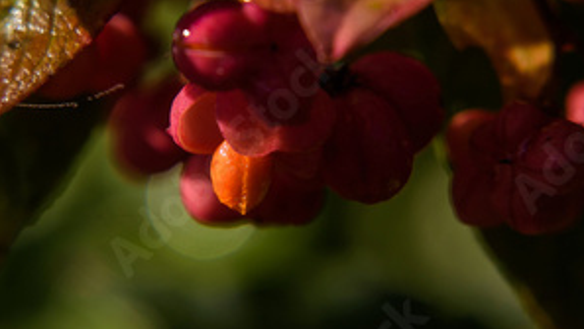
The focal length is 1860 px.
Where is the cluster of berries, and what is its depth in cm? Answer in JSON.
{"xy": [567, 154], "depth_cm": 16.5}
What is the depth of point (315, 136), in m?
0.156
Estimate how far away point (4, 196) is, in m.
0.184
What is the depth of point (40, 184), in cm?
18.5
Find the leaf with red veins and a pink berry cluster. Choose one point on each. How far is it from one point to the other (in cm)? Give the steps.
Leaf with red veins: pixel (16, 14), depth ≈ 16.6 cm
Pink berry cluster: pixel (286, 117), depth ≈ 15.4 cm
Gap in the image plane ≈ 2.6 cm
Depth gap = 16.6 − 15.4 = 1.2 cm
Distance = √(gap in the image plane² + depth gap²) = √(2.6² + 1.2²) = 2.9 cm
